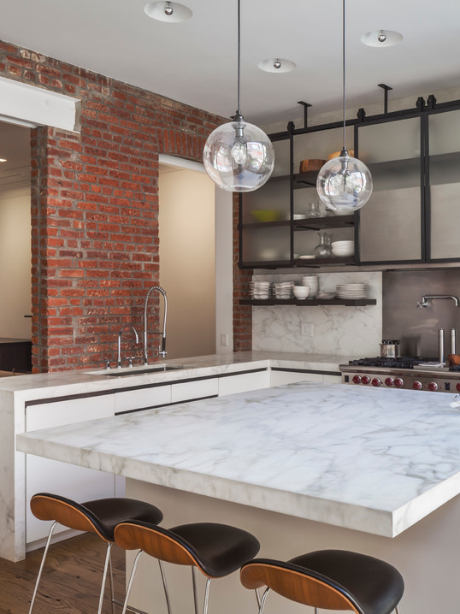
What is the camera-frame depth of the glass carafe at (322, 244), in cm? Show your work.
Edge pixels: (322, 232), (322, 257)
Real size across the line of sight ≈ 21.7 cm
Apparent size = 257 - 232 = 25 px
Focal length ≈ 620 px
Distance from the camera = focal length * real size / apparent size = 620 * 21.7 / 25 = 538.2 cm
